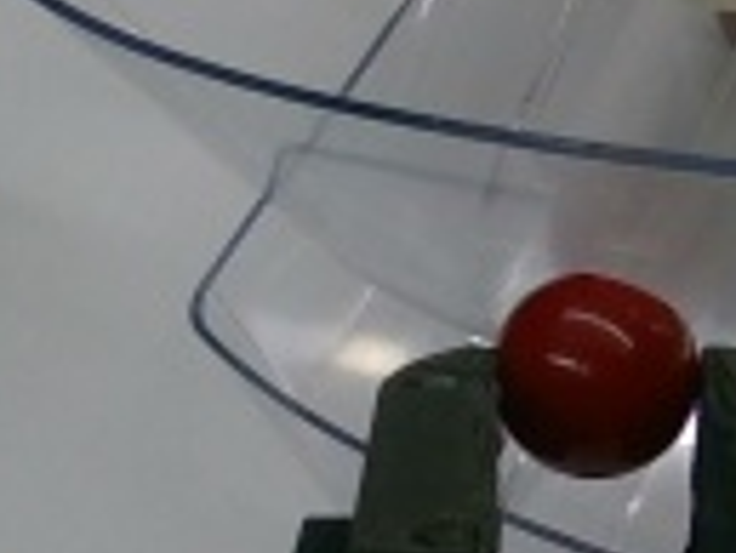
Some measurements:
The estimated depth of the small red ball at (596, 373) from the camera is 10 cm.
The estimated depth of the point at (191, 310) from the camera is 25 cm.
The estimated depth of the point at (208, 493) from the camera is 22 cm.
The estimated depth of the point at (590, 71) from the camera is 27 cm.
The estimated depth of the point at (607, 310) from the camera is 10 cm.
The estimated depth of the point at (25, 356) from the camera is 25 cm.
